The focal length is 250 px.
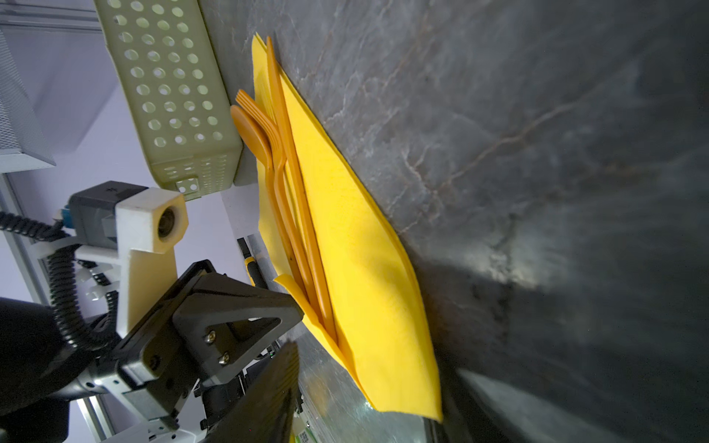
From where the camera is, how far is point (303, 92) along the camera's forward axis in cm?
12.2

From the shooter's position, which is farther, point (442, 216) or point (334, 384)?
point (334, 384)

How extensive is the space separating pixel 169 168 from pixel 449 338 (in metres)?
0.279

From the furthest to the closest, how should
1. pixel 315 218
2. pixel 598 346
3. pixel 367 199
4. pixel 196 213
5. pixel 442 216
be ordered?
pixel 196 213 → pixel 315 218 → pixel 367 199 → pixel 442 216 → pixel 598 346

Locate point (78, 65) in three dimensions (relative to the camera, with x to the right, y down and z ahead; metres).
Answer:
(-0.652, -0.320, 0.577)

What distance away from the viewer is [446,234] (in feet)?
0.240

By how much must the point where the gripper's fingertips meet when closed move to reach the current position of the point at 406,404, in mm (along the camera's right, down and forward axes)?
(21, 23, 8)

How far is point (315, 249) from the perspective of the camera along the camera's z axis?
0.513 ft

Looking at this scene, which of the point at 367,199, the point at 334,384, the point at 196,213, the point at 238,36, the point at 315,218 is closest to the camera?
the point at 367,199

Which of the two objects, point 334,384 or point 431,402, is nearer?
point 431,402

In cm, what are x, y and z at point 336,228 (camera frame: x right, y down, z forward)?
(-1.1, 0.7, 12.5)

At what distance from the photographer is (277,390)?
0.237 feet

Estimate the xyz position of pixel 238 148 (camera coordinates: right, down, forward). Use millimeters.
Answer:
(-131, -66, 271)

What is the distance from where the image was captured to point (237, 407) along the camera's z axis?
0.207ft

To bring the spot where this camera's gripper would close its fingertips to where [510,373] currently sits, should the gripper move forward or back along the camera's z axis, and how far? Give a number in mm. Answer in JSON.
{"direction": "back", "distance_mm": 27}

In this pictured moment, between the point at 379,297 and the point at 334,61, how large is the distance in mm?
90

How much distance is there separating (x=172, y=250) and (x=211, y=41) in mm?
211

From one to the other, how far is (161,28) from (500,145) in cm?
32.3

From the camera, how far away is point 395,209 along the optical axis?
8.8 cm

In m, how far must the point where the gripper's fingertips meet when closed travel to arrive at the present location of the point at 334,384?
0.159

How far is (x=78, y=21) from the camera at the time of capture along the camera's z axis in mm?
565

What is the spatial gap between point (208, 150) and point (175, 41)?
0.102 meters

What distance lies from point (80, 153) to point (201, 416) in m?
0.616

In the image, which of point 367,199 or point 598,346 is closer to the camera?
point 598,346

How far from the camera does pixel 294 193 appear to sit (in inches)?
6.18

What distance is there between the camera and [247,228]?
41.2cm

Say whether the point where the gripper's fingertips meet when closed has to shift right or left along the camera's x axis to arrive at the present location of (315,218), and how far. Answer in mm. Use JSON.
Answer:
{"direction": "left", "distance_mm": 24}
